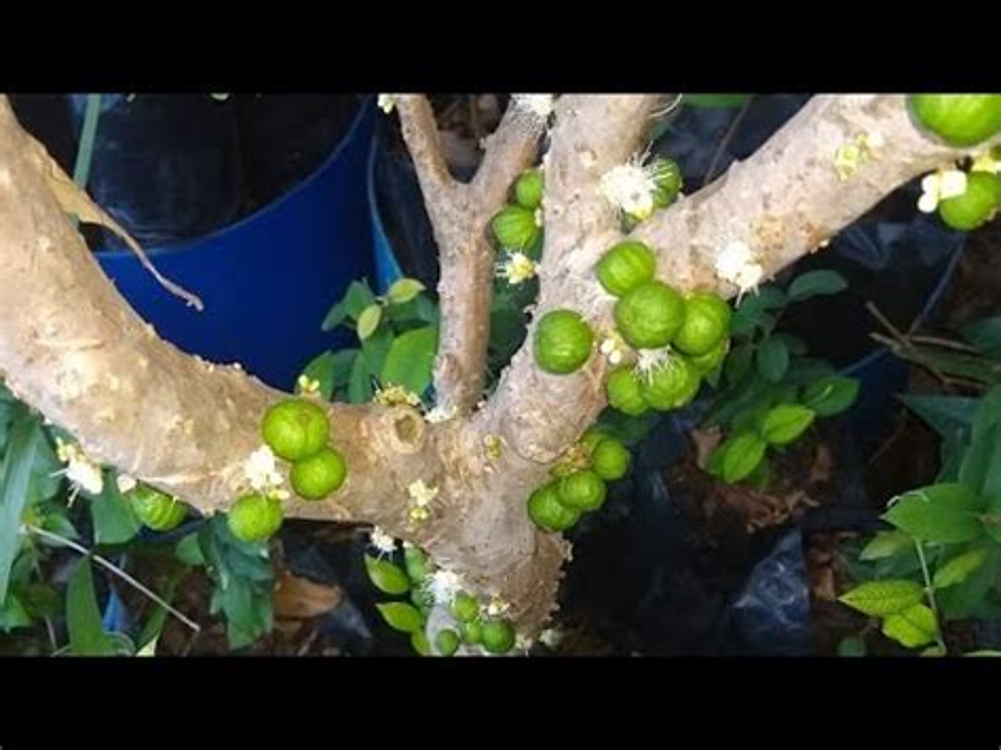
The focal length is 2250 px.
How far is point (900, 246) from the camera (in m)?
1.14
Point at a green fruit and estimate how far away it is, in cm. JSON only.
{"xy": [649, 315], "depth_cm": 67.9}
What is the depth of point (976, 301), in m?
1.23
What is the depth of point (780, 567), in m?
1.01
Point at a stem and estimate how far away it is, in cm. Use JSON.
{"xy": [115, 571], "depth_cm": 100.1}
